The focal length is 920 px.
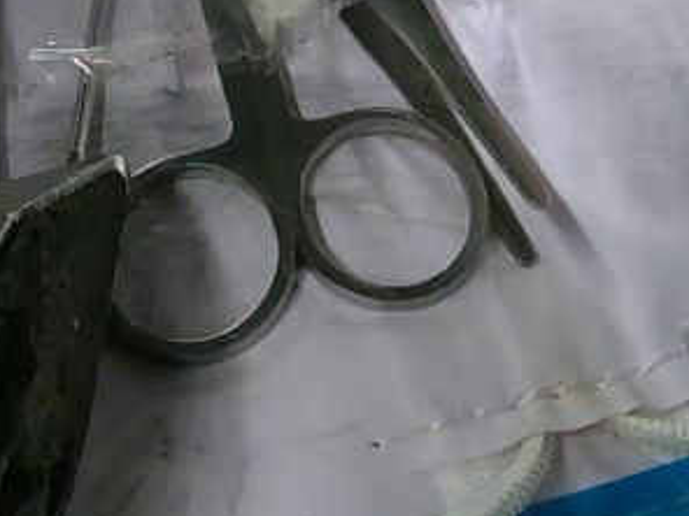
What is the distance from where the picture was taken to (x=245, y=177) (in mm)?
99

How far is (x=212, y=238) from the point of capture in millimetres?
95

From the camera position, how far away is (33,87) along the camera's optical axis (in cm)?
10.5

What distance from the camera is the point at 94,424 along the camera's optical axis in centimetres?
8.5

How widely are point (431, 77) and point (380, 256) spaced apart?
0.02 meters

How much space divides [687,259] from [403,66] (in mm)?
38

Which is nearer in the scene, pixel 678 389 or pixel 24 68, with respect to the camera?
pixel 678 389

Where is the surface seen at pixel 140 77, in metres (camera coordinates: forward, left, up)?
(0.107, 0.024, 0.021)

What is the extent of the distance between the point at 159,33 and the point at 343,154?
0.098ft

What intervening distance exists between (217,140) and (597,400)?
4.9cm

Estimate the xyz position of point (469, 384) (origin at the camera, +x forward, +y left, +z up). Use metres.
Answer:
(0.086, -0.011, -0.011)

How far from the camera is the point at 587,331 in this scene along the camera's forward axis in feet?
0.29

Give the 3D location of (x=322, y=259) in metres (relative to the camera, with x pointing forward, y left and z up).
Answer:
(0.093, 0.002, 0.000)

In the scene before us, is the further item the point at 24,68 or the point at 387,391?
the point at 24,68

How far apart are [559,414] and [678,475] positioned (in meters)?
0.01

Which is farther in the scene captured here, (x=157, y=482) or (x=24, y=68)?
(x=24, y=68)

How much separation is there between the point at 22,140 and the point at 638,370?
6.9 cm

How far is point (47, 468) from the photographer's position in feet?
0.25

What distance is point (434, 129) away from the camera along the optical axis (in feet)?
0.33

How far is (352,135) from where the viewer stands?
0.333 ft

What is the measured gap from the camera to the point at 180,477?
3.21 inches
